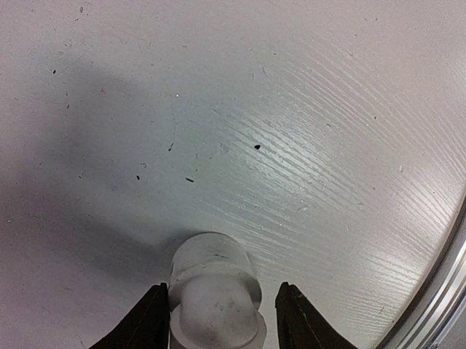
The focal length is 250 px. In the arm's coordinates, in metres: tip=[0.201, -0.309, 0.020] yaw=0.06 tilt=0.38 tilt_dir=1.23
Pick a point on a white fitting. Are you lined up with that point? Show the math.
White fitting: at (214, 291)
Where the gripper would land: (227, 295)
Error right in the picture ~ -0.006 m
Error up in the picture ~ 0.009 m
Picture right, in the arm's axes = (cos(yaw), sin(yaw)) = (cos(0.06), sin(0.06)) = (0.998, 0.060)
Picture up, in the arm's axes = (-sin(yaw), cos(yaw)) = (-0.060, 0.998)
Move = error right * picture right + error up * picture up = -0.006 * (0.998, 0.060) + 0.009 * (-0.060, 0.998) = (-0.007, 0.009) m
New position = tip + move = (0.201, -0.309) + (-0.007, 0.009) = (0.194, -0.300) m
Distance to move = sqrt((-0.007)**2 + 0.009**2) = 0.011 m
Lined up (within 0.02 m)? 0.011 < 0.02, so yes
